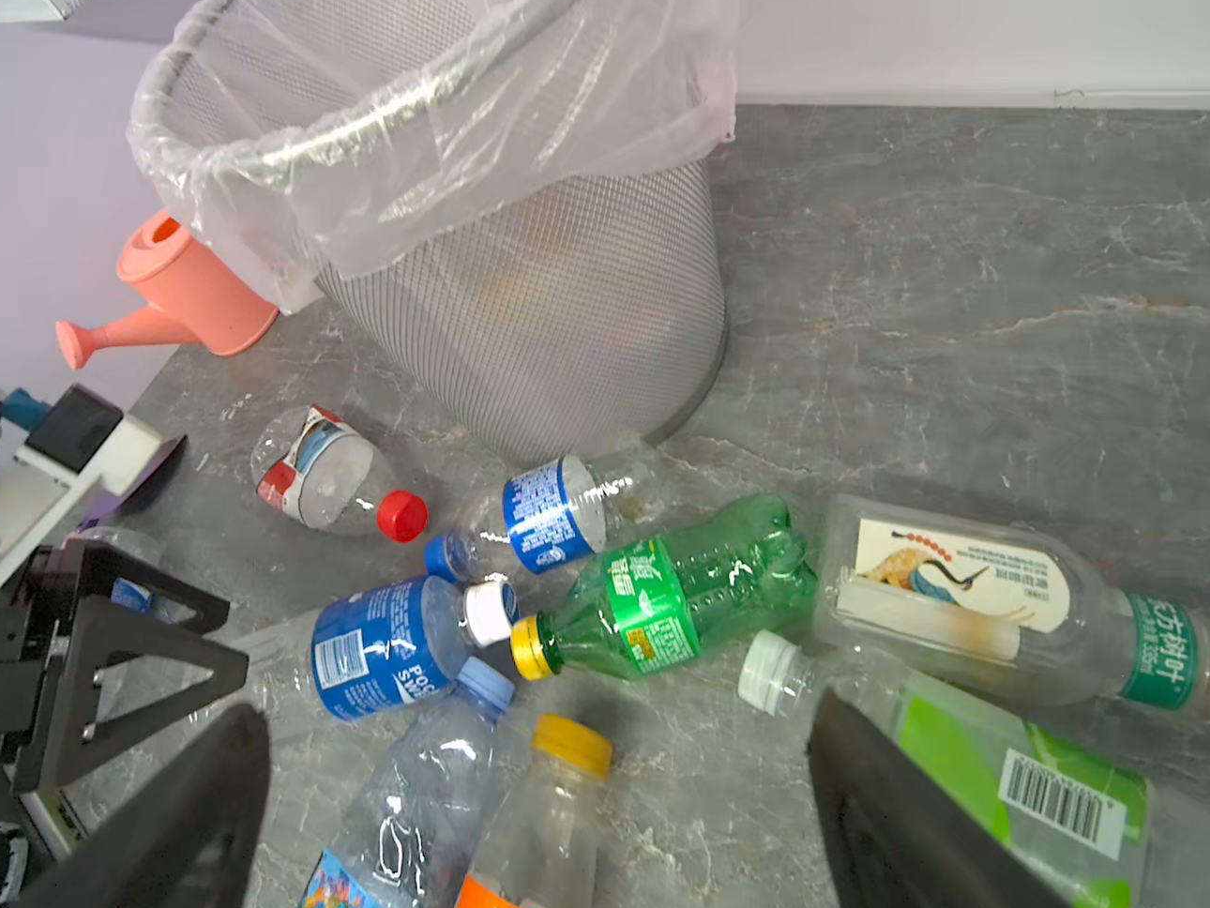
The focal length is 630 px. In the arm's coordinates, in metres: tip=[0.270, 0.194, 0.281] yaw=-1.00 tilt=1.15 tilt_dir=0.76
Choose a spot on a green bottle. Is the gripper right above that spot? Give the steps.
Green bottle: pixel (681, 593)
Where the gripper would land: (748, 838)
Offset right in the image ~ -0.008 m
Offset up in the image ~ 0.092 m
Image right, in the arm's axes = (cos(yaw), sin(yaw)) = (cos(-1.00), sin(-1.00)) = (0.540, -0.841)
Image up, in the arm's axes = (-sin(yaw), cos(yaw)) = (0.841, 0.540)
Move = offset right * image right + offset up * image up = -0.008 * (0.540, -0.841) + 0.092 * (0.841, 0.540) = (0.073, 0.056) m
Goal = tip + move = (0.270, 0.194) + (0.073, 0.056) = (0.343, 0.250) m
Length of the move = sqrt(0.073**2 + 0.056**2) = 0.092 m
Lined up (within 0.02 m)? 0.092 >= 0.02, so no
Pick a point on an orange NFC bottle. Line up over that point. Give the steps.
Orange NFC bottle: pixel (524, 898)
Where the gripper would land: (748, 838)
Offset right in the image ~ -0.092 m
Offset up in the image ~ -0.019 m
Image right, in the arm's axes = (cos(yaw), sin(yaw)) = (cos(-1.00), sin(-1.00)) = (0.540, -0.841)
Image up, in the arm's axes = (-sin(yaw), cos(yaw)) = (0.841, 0.540)
Move = offset right * image right + offset up * image up = -0.092 * (0.540, -0.841) + (-0.019) * (0.841, 0.540) = (-0.066, 0.067) m
Goal = tip + move = (0.270, 0.194) + (-0.066, 0.067) = (0.204, 0.261) m
Length of the move = sqrt((-0.066)**2 + 0.067**2) = 0.094 m
Lined up to begin with (within 0.02 m)? 0.094 >= 0.02, so no
